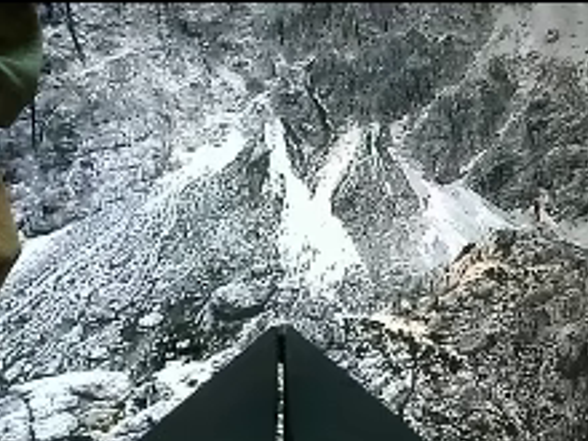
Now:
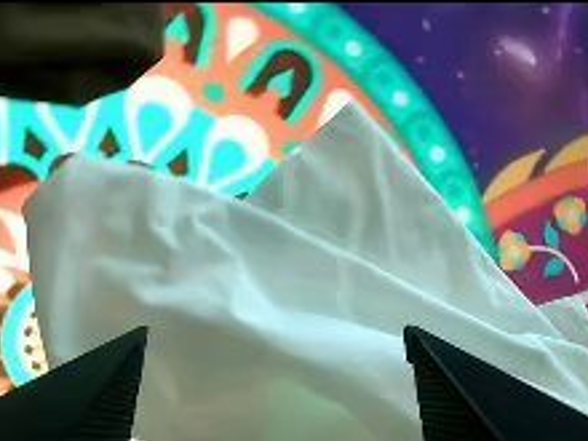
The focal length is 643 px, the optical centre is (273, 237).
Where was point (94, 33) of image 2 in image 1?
out of view
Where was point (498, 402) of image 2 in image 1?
on the gripper
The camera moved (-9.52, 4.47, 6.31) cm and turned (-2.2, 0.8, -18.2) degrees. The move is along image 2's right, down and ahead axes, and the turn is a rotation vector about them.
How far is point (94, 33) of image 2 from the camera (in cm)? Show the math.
Same point in image 1: out of view, so can't triangulate
Estimated depth ≈ 28.2 cm
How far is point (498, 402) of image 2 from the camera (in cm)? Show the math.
Same point in image 1: it moves with the camera, so can't triangulate
Estimated depth ≈ 9.2 cm
